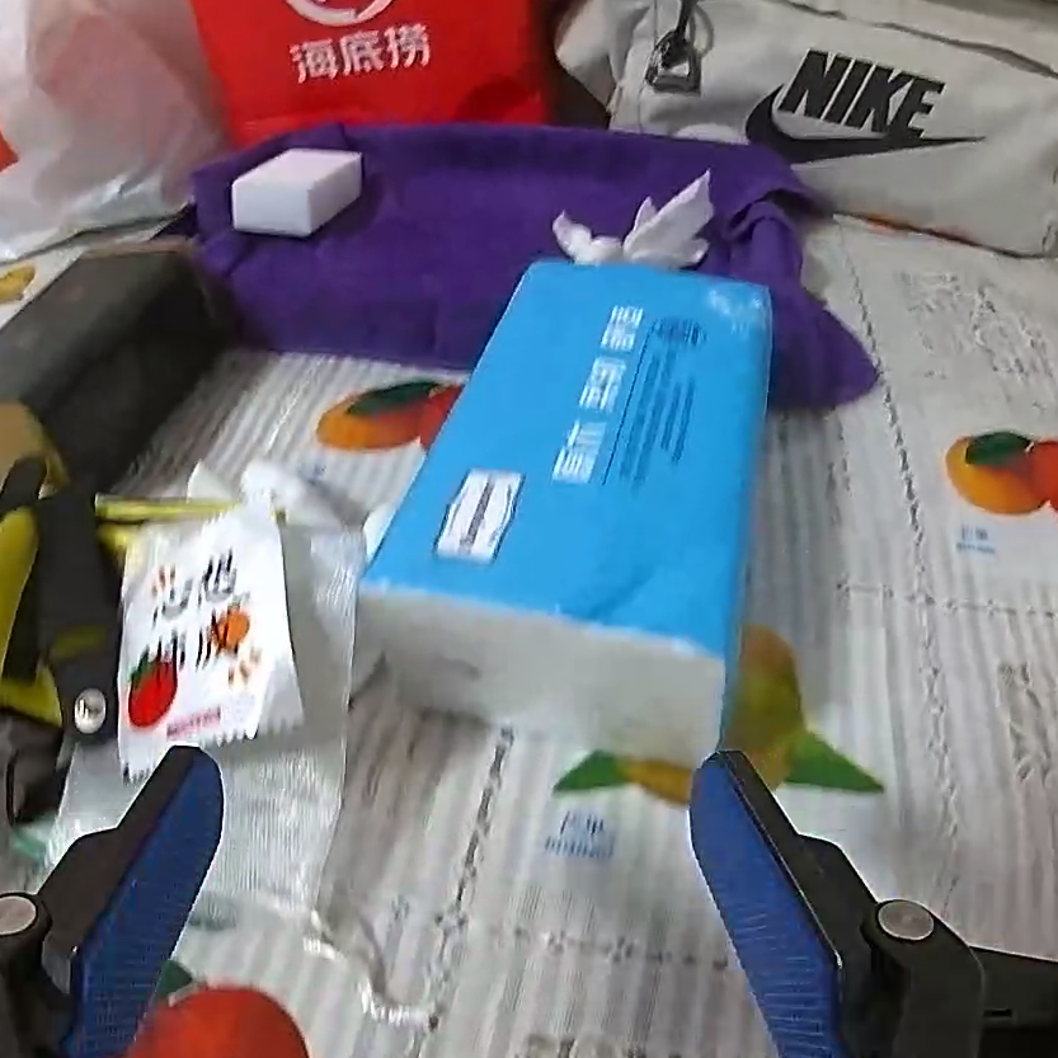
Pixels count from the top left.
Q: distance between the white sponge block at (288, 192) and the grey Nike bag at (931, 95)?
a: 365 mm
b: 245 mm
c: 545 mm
a

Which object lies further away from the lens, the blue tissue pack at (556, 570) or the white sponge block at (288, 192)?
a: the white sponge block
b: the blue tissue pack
a

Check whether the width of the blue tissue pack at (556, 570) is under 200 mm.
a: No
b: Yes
b

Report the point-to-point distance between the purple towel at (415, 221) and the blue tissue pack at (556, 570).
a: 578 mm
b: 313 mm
b

